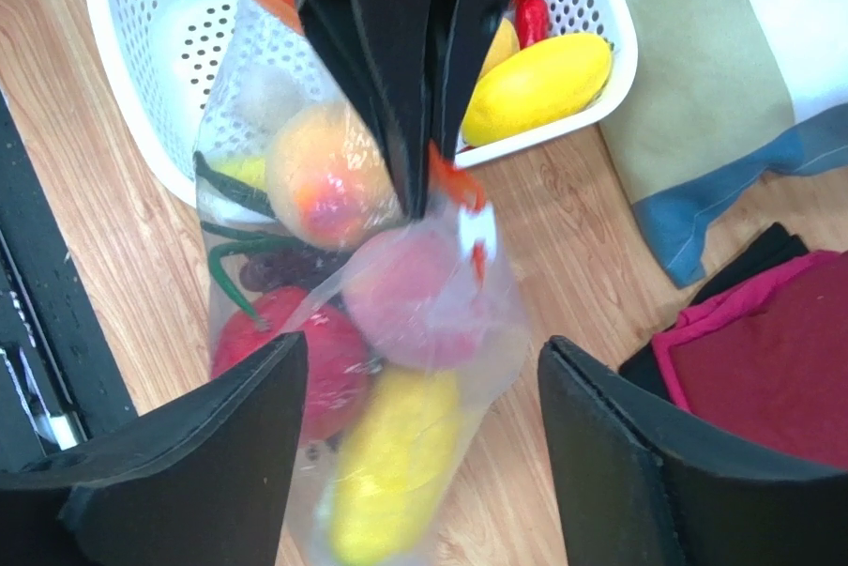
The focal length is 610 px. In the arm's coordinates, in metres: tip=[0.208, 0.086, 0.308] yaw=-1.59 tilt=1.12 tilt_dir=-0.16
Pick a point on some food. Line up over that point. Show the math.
Food: at (330, 191)
Spot straight below the gripper: (316, 395)
Error right in the picture ≈ -0.015 m (measured parallel to the ground, though from here the point appears right of the landing spot)
Error up in the picture ≈ 0.068 m
Picture right, in the arm's axes = (cos(yaw), sin(yaw)) = (cos(-1.59), sin(-1.59)) = (-0.019, -1.000)
Picture up, in the arm's axes = (-sin(yaw), cos(yaw)) = (1.000, -0.019)
Move = error right × picture right + error up × picture up = -0.015 × (-0.019, -1.000) + 0.068 × (1.000, -0.019) = (0.068, 0.014) m
Target = tip + move = (0.208, 0.086) + (0.068, 0.014) = (0.276, 0.100) m
Distance to move = √(0.068² + 0.014²) = 0.069 m
Already lined up (within 0.02 m)? 0.069 ≥ 0.02, so no
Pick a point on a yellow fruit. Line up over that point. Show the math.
Yellow fruit: at (543, 85)
Spot straight below the gripper: (316, 395)
Error right in the picture ≈ 0.141 m
Error up in the picture ≈ 0.207 m
Picture right, in the arm's axes = (cos(yaw), sin(yaw)) = (cos(-1.59), sin(-1.59)) = (-0.019, -1.000)
Picture up, in the arm's axes = (-sin(yaw), cos(yaw)) = (1.000, -0.019)
Move = error right × picture right + error up × picture up = 0.141 × (-0.019, -1.000) + 0.207 × (1.000, -0.019) = (0.204, -0.145) m
Target = tip + move = (0.208, 0.086) + (0.204, -0.145) = (0.412, -0.059) m
Distance to move = √(0.204² + (-0.145)²) = 0.250 m
Already lined up (within 0.02 m)? 0.250 ≥ 0.02, so no
